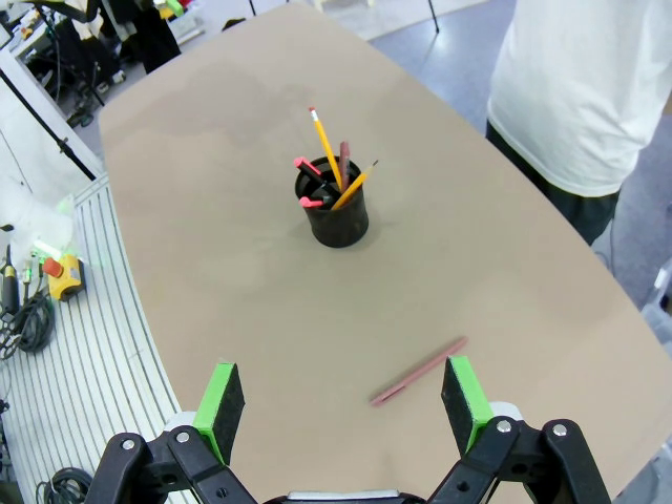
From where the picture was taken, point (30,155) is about 128.8 centimeters away.
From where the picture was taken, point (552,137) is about 55.7 centimeters away.
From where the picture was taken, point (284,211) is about 56.2 centimeters away.
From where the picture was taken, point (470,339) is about 44.5 centimeters away.
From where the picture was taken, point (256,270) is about 52.8 centimeters away.
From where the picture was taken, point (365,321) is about 47.5 centimeters away.
